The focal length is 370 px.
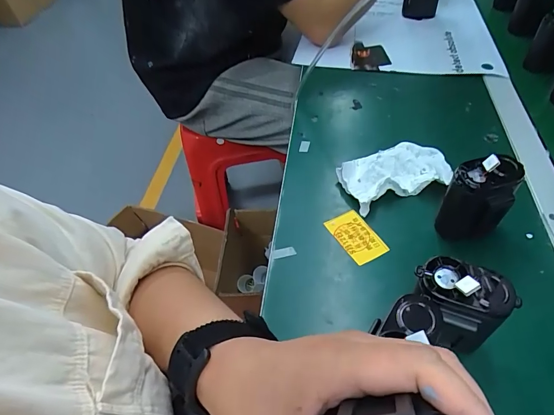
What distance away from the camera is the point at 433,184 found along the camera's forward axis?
1.332 feet

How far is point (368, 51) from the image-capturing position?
633 mm

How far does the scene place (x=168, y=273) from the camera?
0.31 m

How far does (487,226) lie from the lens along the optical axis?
34.0cm

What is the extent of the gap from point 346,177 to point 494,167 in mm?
158

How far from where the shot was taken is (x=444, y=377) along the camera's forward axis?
0.438ft

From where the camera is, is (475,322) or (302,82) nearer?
(475,322)

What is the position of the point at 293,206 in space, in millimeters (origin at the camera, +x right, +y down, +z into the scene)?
(22, -1, 432)

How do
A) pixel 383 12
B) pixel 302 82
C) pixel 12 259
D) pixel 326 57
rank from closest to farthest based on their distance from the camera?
pixel 12 259 → pixel 302 82 → pixel 326 57 → pixel 383 12

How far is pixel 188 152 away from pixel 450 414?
955mm

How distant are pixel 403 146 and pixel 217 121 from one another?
19.70 inches

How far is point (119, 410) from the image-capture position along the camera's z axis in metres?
0.19

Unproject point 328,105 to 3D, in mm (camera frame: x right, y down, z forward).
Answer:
(79, -150, 541)

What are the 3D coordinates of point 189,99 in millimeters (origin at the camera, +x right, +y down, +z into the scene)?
(-179, -228, 808)

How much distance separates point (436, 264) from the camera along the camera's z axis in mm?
263

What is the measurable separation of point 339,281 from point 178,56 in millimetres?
617

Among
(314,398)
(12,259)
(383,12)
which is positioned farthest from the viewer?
(383,12)

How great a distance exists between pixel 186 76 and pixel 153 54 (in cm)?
7.8

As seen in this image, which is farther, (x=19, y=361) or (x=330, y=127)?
(x=330, y=127)

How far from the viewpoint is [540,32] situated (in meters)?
0.54

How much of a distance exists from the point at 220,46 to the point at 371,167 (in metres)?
0.43

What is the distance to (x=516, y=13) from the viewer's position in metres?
0.63

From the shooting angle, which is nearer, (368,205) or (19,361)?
(19,361)
